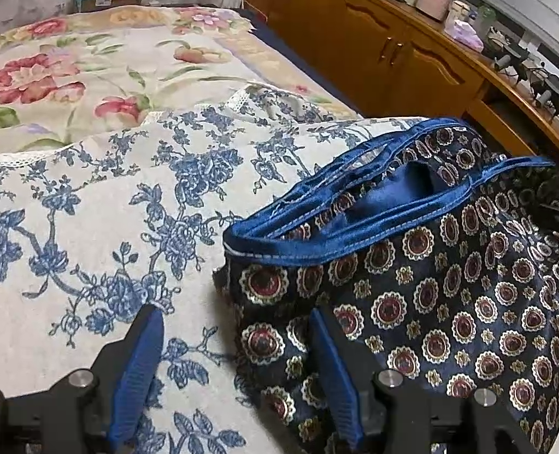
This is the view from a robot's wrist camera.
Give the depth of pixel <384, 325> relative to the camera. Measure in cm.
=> 13.6
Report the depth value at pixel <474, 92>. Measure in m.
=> 0.968
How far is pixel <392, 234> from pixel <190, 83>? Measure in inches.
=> 28.0
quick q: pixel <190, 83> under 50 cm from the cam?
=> No
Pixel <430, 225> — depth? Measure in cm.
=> 14.6
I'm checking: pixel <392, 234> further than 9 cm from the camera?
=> Yes
